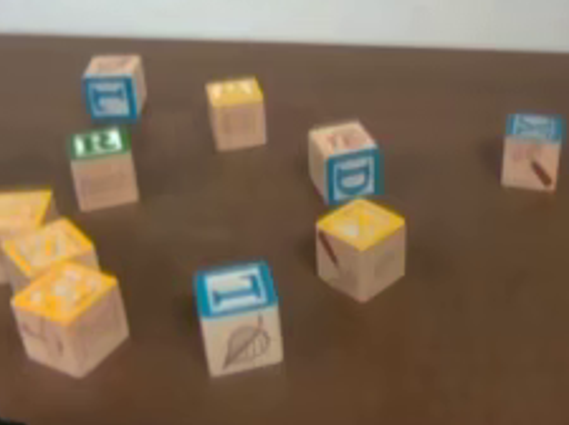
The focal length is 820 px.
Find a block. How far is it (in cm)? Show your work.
Location: (360, 234)
Edge pixels: (361, 201), (361, 299)
Size in the image = 299 - 201 = 98 px
Real size ~ 4.5 cm
Distance = focal length * real size / size in the image = 820 * 4.5 / 98 = 37.7 cm
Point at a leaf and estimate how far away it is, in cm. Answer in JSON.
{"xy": [249, 342], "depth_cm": 33.0}
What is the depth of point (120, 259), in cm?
39.8
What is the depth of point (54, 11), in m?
0.635
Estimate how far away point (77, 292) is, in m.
0.330
